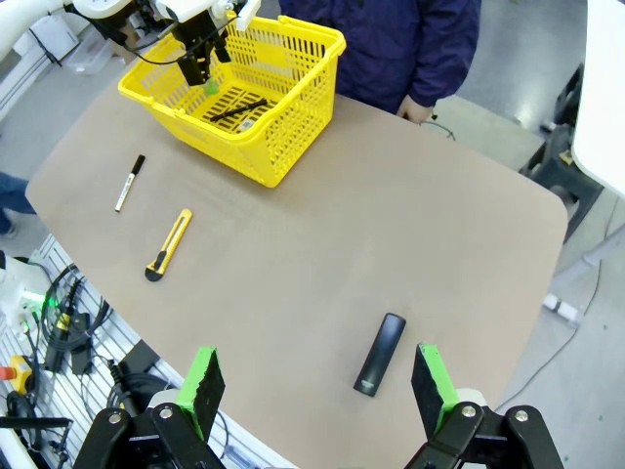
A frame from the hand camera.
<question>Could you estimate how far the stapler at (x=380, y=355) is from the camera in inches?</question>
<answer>17.3</answer>
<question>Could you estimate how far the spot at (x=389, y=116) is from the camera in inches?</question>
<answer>25.2</answer>
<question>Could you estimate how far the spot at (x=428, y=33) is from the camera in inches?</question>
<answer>24.6</answer>
